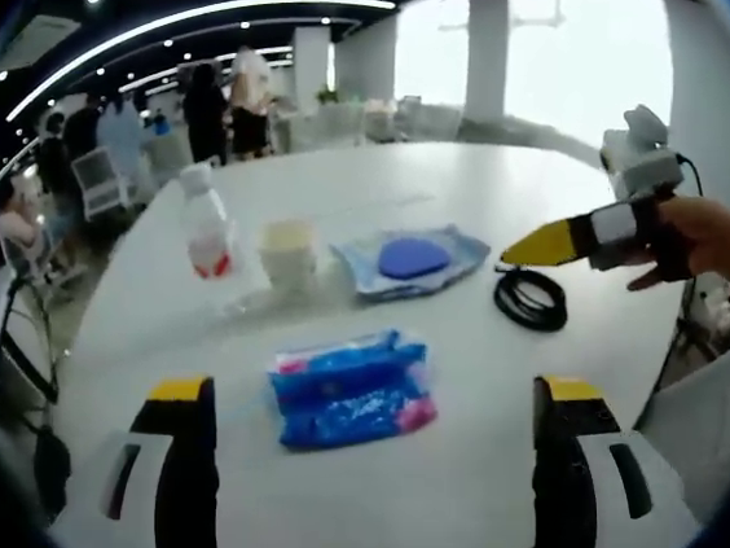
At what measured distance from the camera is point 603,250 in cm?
13.7

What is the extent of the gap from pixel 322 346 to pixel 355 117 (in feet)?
7.361

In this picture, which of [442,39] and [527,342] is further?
[442,39]

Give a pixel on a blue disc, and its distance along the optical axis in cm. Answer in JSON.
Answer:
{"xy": [414, 259], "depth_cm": 37.4}

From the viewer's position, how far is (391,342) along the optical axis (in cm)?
25.6

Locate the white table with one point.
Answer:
[374, 504]

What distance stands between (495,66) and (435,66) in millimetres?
1136

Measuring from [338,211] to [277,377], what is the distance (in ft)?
1.264

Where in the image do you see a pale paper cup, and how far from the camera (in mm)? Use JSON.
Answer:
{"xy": [290, 249], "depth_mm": 274}

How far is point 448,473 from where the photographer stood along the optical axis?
6.51 inches

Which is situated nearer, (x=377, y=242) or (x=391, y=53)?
(x=377, y=242)

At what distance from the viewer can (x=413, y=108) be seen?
250.3 cm

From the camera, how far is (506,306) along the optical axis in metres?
0.302

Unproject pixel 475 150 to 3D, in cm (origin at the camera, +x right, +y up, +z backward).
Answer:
(51.6, 57.2, -111.8)

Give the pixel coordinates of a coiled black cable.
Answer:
(530, 299)

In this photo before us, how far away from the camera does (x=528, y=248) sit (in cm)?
16.1

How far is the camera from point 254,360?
0.253 metres

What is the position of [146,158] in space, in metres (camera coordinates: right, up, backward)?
(-1.976, 1.007, -1.722)

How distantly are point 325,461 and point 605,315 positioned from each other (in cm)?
40.5

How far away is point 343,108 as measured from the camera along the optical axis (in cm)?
195.8

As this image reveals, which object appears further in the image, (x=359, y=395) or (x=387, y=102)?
(x=387, y=102)

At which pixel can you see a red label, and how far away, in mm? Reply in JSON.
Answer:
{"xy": [218, 267], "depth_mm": 252}
